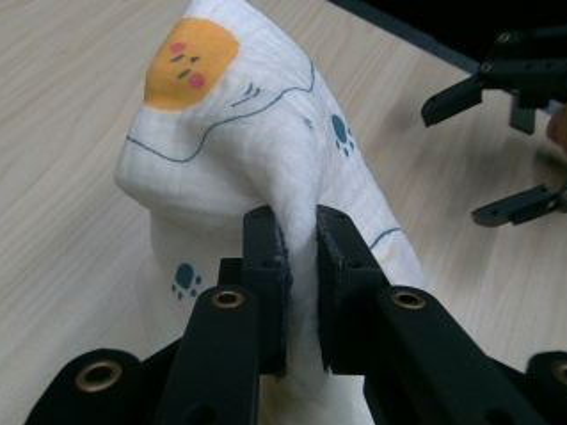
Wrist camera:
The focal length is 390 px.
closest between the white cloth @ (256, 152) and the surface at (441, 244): The white cloth @ (256, 152).
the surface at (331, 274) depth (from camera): 3.2 inches.
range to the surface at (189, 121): 4.5 inches.
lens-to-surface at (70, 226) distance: 8.6 inches.
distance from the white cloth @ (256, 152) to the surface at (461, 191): 9.6 inches.
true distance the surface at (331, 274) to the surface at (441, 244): 8.4 inches.
